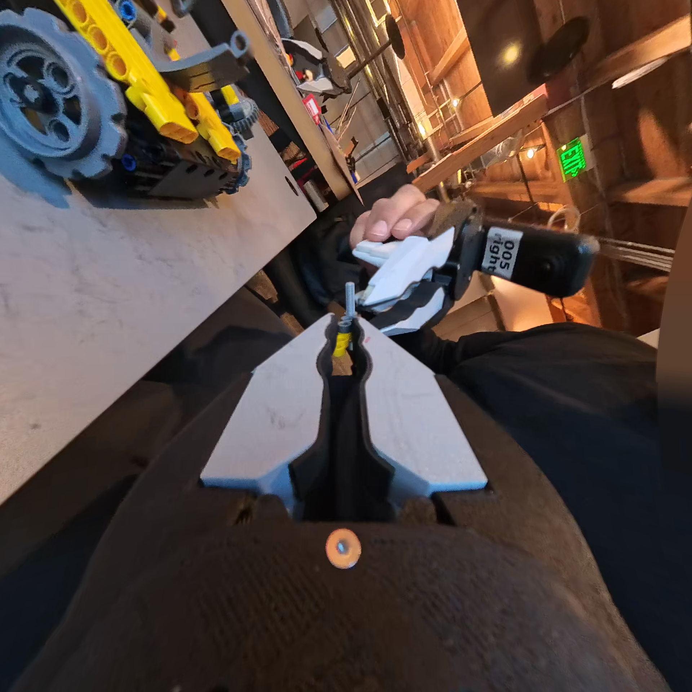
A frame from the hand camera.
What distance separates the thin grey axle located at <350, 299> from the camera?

0.15 meters

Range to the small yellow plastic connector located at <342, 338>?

0.14 meters

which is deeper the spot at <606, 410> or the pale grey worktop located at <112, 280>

the spot at <606, 410>

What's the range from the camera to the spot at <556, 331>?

0.33 meters

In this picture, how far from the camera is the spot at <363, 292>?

0.17 meters

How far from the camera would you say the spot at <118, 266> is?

0.10 meters

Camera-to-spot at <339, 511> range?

0.18 meters

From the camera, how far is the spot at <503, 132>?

3.19 meters

